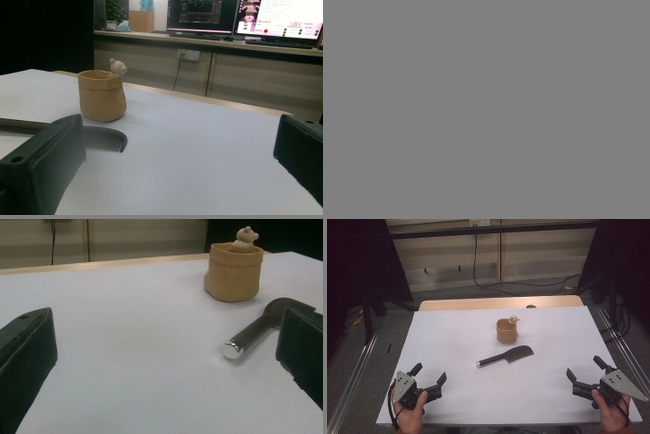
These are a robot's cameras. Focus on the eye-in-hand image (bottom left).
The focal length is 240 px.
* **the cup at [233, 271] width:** 0.077 meters
